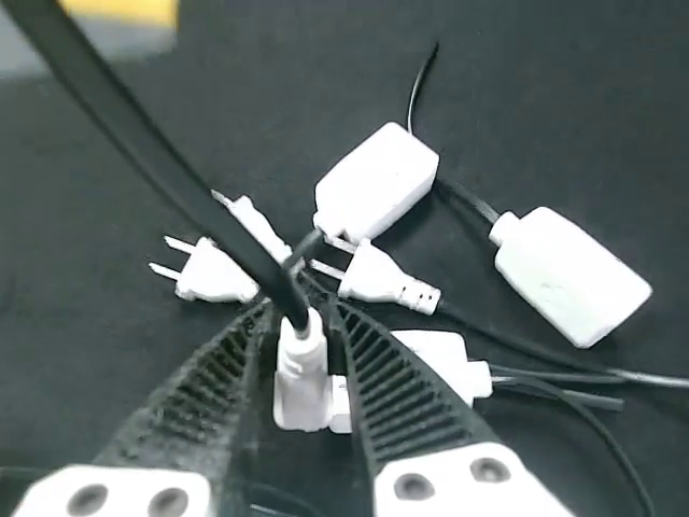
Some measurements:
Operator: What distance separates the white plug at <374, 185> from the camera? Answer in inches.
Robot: The white plug at <374, 185> sits about 7.8 inches away.
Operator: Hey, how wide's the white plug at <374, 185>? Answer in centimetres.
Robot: Something like 3.4 centimetres.
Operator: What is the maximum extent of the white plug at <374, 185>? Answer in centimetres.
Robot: 5.7 centimetres.
